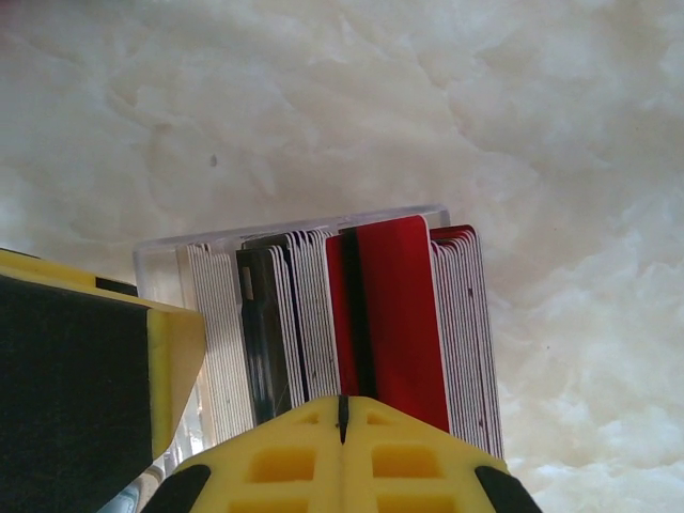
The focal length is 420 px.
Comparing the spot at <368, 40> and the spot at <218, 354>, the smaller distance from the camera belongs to the spot at <218, 354>.
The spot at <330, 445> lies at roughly 7 centimeters from the camera.
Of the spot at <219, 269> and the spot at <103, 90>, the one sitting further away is the spot at <103, 90>.
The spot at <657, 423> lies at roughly 20 centimeters from the camera.
